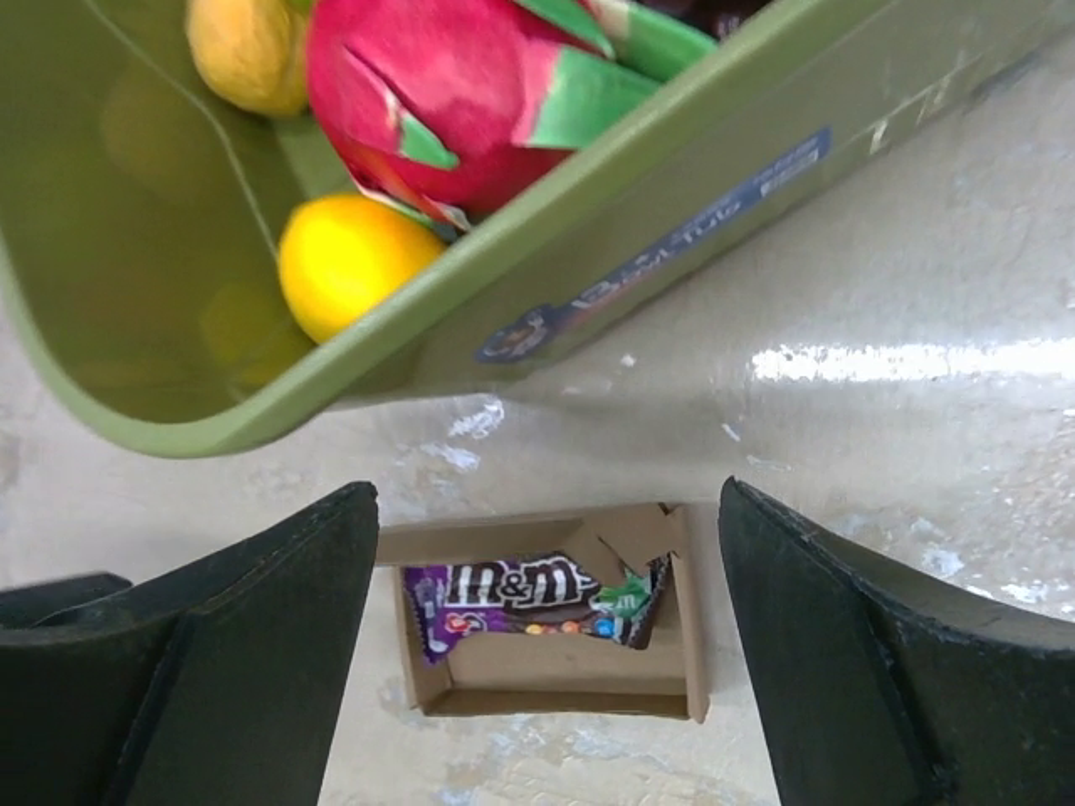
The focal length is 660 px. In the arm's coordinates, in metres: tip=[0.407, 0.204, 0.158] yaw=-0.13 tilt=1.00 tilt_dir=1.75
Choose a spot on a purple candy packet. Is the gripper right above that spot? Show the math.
Purple candy packet: at (543, 595)
Going straight down, the gripper lands at: (689, 472)
Error right in the image ≈ -0.055 m
Error up in the image ≈ -0.051 m
Image right, in the arm's axes = (cos(yaw), sin(yaw)) = (cos(-0.13), sin(-0.13)) = (0.992, -0.130)
Image up, in the arm's axes = (-sin(yaw), cos(yaw)) = (0.130, 0.992)
Move = error right · image right + error up · image up = -0.055 · (0.992, -0.130) + (-0.051) · (0.130, 0.992) = (-0.061, -0.043) m
Goal = tip + move = (0.407, 0.204) + (-0.061, -0.043) = (0.346, 0.161) m
Distance to move = √((-0.061)² + (-0.043)²) = 0.075 m
Lined up (within 0.02 m)? 0.075 ≥ 0.02, so no
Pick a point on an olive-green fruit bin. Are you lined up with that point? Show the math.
Olive-green fruit bin: at (146, 193)
Going straight down, the gripper lands at: (689, 472)
Error right in the image ≈ -0.168 m
Error up in the image ≈ 0.102 m
Image right, in the arm's axes = (cos(yaw), sin(yaw)) = (cos(-0.13), sin(-0.13)) = (0.992, -0.130)
Image up, in the arm's axes = (-sin(yaw), cos(yaw)) = (0.130, 0.992)
Move = error right · image right + error up · image up = -0.168 · (0.992, -0.130) + 0.102 · (0.130, 0.992) = (-0.153, 0.123) m
Goal = tip + move = (0.407, 0.204) + (-0.153, 0.123) = (0.254, 0.327) m
Distance to move = √((-0.153)² + 0.123²) = 0.196 m
Lined up (within 0.02 m)? 0.196 ≥ 0.02, so no
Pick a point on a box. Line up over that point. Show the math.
Box: at (494, 672)
Going straight down, the gripper lands at: (689, 472)
Error right in the image ≈ -0.094 m
Error up in the image ≈ -0.097 m
Image right, in the arm's axes = (cos(yaw), sin(yaw)) = (cos(-0.13), sin(-0.13)) = (0.992, -0.130)
Image up, in the arm's axes = (-sin(yaw), cos(yaw)) = (0.130, 0.992)
Move = error right · image right + error up · image up = -0.094 · (0.992, -0.130) + (-0.097) · (0.130, 0.992) = (-0.106, -0.084) m
Goal = tip + move = (0.407, 0.204) + (-0.106, -0.084) = (0.301, 0.120) m
Distance to move = √((-0.106)² + (-0.084)²) = 0.135 m
Lined up before moving (within 0.02 m)? 0.135 ≥ 0.02, so no
